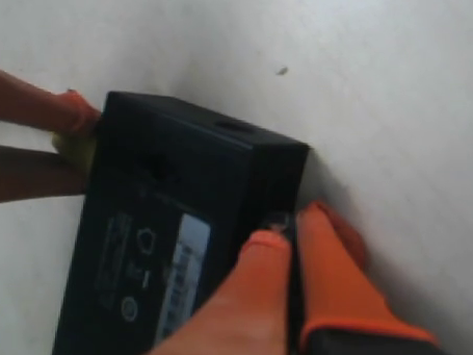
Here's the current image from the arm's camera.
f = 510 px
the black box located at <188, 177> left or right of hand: Left.
